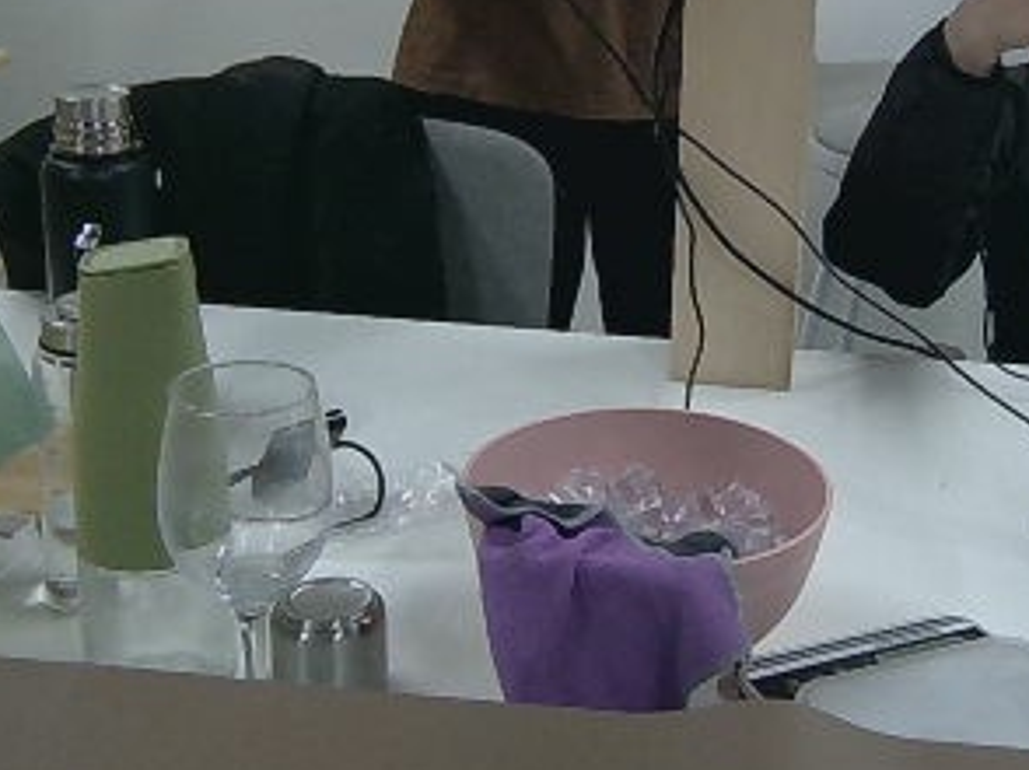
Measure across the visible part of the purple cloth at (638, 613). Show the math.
Physical size ≈ 12.1 cm
Endpoints: (485, 606), (740, 619)
Size in pixels = √((740 − 485)² + (619 − 606)²) = 255 px
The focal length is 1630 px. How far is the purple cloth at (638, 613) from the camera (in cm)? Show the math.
Distance from the camera = focal length × physical size ÷ size in pixels = 1630 × 12.1 ÷ 255 = 77.3 cm
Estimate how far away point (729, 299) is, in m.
1.222
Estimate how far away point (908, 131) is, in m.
1.286
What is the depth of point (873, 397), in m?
1.247
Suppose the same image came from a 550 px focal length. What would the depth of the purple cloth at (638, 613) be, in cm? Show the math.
Distance from the camera = focal length × physical size ÷ size in pixels = 550 × 12.1 ÷ 255 = 26.1 cm
